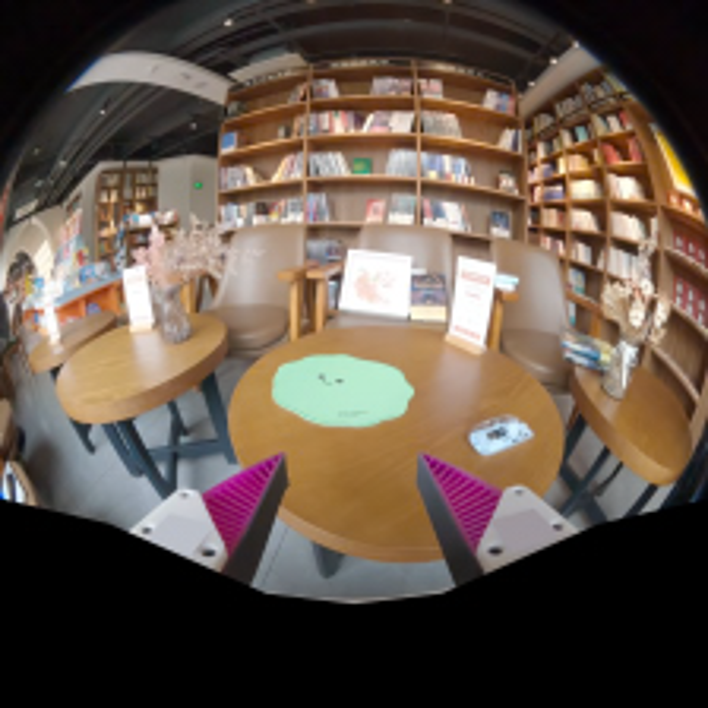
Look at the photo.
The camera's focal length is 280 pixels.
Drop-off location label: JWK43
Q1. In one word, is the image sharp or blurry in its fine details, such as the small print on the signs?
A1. Blurry

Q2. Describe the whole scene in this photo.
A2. A gripper with two pink-and-black fingers faces a wooden table in what looks like a bookstore or reading area. A pale green mat, a small patterned item and a standing sign are on the table. Chairs, other wooden tables with dried flowers, and tall shelves full of books surround it.

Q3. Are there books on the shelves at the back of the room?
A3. Yes, there are.

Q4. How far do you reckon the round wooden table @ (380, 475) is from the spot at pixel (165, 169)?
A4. 698.9 centimeters

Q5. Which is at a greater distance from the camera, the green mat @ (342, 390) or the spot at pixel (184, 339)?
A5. the spot at pixel (184, 339)

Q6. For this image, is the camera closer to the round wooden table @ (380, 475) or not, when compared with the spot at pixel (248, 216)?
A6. yes

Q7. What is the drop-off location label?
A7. The drop-off location label is JWK43.

